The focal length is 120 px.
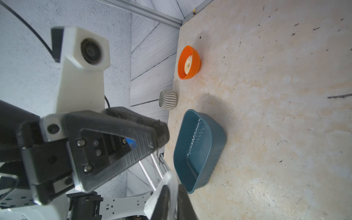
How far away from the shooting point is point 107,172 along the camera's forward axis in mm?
93

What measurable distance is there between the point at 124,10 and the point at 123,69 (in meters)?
0.219

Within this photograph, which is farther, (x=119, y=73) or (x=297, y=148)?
(x=119, y=73)

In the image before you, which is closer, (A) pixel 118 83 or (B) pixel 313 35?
(B) pixel 313 35

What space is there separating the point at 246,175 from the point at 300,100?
18.0 cm

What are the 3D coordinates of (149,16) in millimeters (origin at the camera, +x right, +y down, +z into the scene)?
(-107, -412, 545)

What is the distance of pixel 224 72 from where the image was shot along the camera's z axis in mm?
352

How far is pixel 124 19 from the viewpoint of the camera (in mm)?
525

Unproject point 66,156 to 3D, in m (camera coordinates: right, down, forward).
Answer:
(-0.085, 0.029, 0.098)

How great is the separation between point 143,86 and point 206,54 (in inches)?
13.46

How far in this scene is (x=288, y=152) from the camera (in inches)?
8.61

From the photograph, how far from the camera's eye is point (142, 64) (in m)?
0.599

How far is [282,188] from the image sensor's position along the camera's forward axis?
0.738ft

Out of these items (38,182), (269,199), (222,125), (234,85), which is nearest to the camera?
(38,182)

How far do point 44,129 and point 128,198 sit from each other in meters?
0.463

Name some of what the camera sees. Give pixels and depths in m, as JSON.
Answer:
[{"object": "white wipe", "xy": [170, 181], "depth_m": 0.091}]

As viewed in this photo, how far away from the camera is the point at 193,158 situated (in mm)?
472

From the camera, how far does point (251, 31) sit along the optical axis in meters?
0.283
